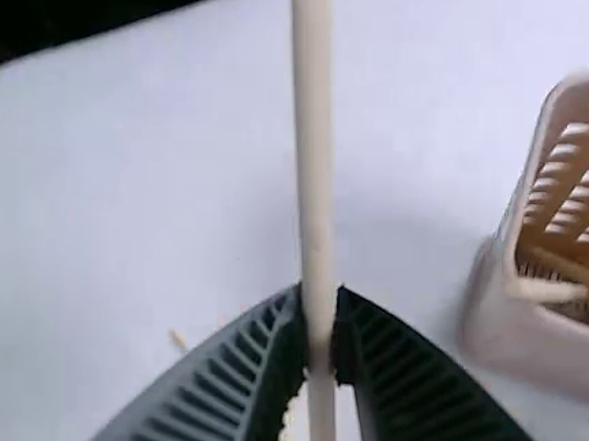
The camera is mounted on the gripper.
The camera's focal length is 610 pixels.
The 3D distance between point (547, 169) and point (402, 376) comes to 15.5 cm.
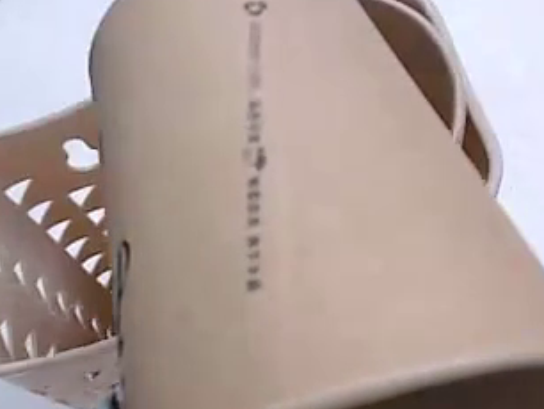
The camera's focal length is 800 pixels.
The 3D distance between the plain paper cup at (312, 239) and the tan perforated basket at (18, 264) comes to 17.0 cm.
